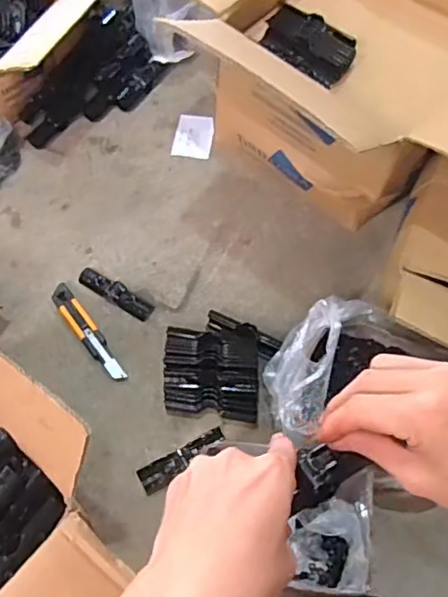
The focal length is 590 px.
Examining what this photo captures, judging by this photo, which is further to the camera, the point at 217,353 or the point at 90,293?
the point at 90,293

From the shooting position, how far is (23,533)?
620 millimetres

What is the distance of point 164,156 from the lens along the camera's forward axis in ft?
3.450

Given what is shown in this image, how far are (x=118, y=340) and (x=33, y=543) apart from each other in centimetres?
33.5

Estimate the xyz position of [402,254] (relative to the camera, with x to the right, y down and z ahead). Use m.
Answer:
(0.233, -0.056, 0.808)

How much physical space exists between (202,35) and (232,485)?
56.9 cm

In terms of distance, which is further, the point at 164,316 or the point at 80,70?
the point at 80,70

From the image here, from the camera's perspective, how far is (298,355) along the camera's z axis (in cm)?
75.6

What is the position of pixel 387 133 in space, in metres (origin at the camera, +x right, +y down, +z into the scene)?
(0.197, -0.200, 0.758)

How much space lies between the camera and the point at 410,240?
2.688ft

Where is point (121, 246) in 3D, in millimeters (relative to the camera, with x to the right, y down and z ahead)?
(-170, -85, 964)

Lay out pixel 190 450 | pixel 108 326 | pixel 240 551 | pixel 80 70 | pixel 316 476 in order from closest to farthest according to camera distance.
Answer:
pixel 240 551, pixel 316 476, pixel 190 450, pixel 108 326, pixel 80 70

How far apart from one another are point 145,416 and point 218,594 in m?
0.546

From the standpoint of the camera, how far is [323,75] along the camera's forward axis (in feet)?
2.783

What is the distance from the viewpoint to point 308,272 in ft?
3.041

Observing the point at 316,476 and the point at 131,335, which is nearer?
the point at 316,476

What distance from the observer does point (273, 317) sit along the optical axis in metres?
0.887

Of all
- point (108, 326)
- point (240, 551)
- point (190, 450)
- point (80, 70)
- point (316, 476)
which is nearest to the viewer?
point (240, 551)

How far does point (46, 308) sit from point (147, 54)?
1.757ft

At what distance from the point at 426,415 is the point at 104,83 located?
0.938 m

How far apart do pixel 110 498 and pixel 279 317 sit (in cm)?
35.4

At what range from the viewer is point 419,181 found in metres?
0.894

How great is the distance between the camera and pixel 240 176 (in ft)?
3.367
